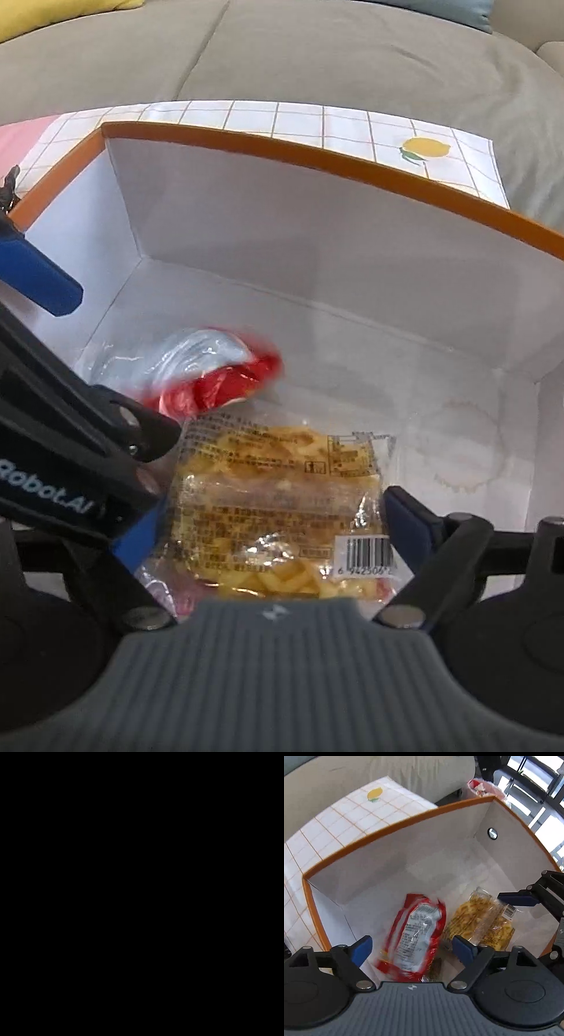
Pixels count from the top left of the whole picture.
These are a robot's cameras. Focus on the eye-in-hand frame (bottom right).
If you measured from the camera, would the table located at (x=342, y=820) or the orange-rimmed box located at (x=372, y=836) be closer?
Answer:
the orange-rimmed box
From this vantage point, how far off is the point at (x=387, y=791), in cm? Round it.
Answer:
34 centimetres
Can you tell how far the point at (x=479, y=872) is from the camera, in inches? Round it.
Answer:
11 inches
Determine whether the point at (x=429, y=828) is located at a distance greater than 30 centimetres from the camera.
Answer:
no
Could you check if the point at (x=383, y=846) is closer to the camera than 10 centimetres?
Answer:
no
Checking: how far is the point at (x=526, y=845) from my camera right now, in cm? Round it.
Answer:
21 centimetres
